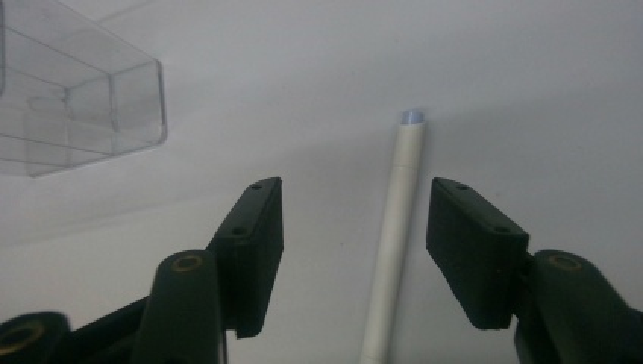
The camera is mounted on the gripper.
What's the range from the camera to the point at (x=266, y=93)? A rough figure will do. approximately 0.19 m
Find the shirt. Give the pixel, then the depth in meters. No shirt in view, so I can't say.
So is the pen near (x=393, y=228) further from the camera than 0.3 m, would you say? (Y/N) N
